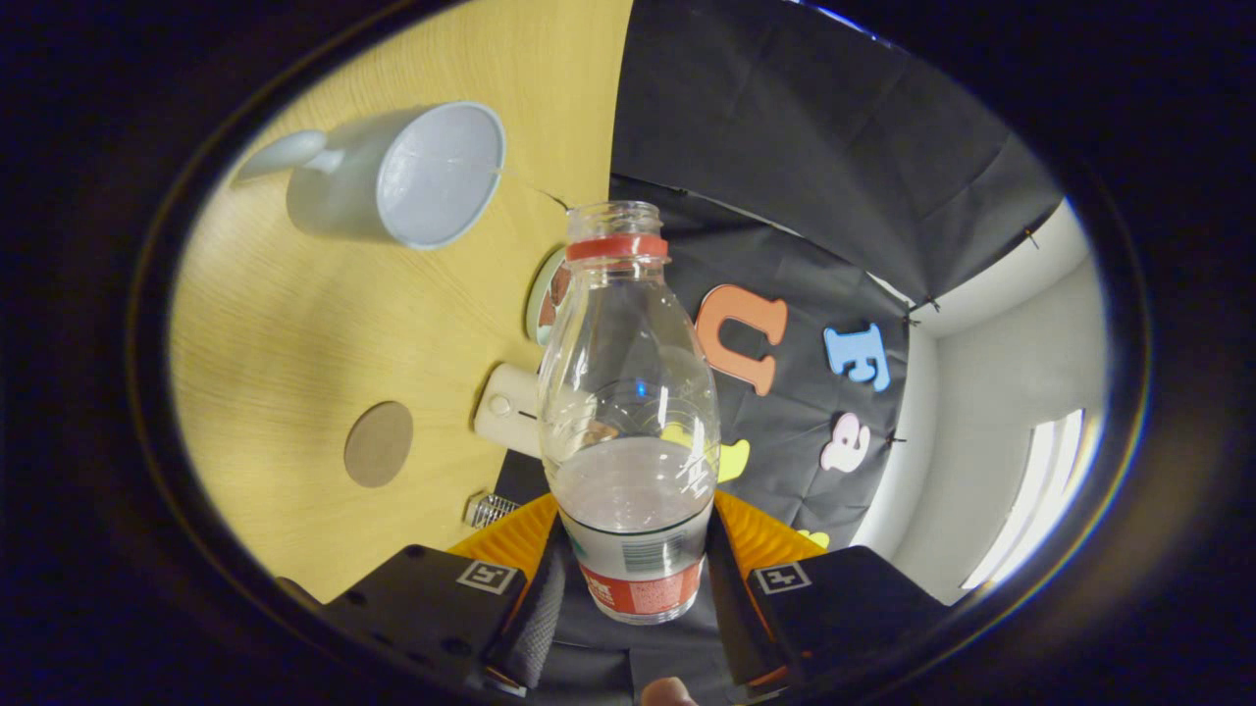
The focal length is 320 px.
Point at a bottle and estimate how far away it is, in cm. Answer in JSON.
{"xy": [630, 410], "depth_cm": 9.0}
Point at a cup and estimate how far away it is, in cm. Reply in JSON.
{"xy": [416, 207], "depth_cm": 9.9}
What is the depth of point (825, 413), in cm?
99.2
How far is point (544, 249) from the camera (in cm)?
51.9
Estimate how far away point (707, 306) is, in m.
0.93
